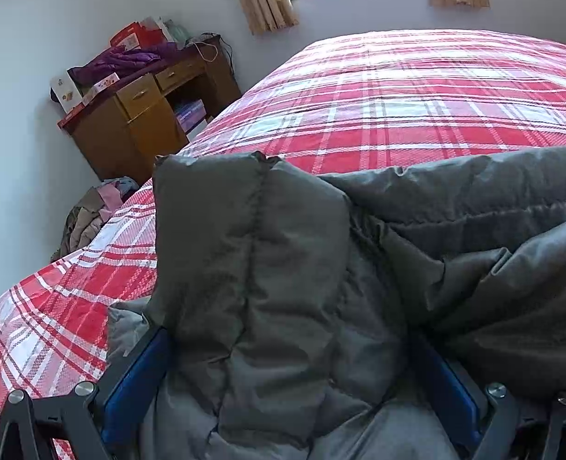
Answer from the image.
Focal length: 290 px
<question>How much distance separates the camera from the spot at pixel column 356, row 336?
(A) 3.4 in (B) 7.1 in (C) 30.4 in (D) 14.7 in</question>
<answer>A</answer>
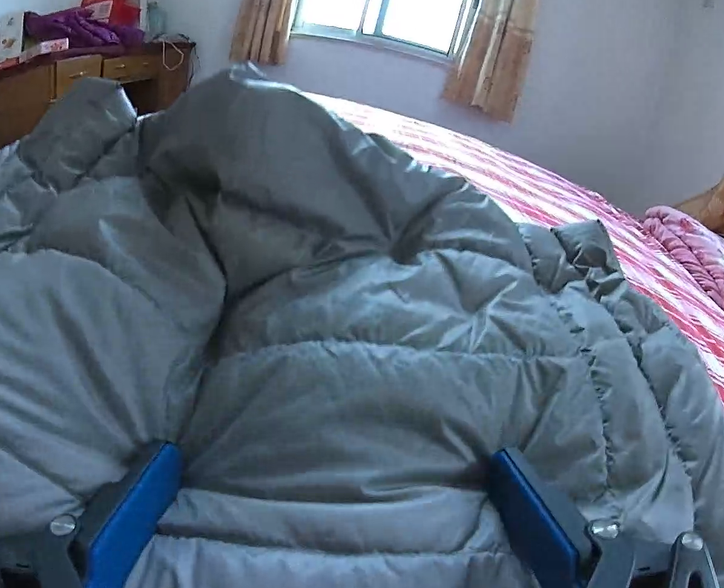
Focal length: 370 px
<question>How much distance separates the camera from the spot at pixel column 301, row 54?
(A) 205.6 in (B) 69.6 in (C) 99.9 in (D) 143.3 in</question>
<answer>B</answer>
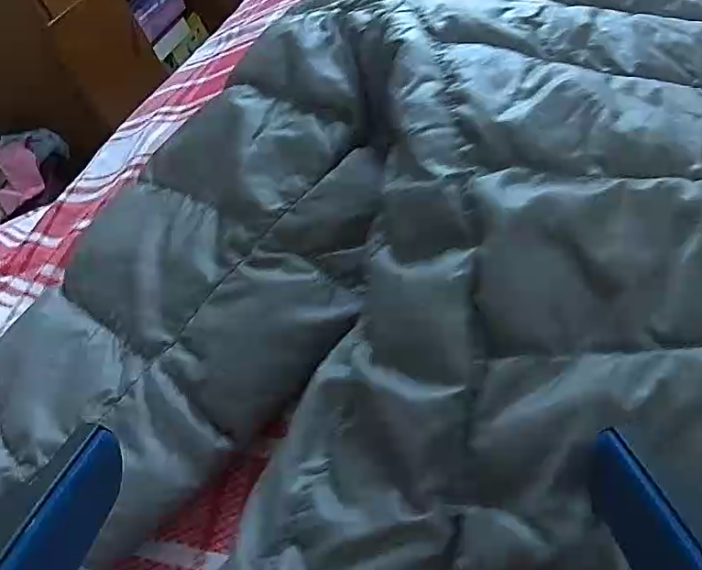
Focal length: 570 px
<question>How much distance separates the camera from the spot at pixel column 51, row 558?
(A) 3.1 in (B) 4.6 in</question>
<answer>A</answer>
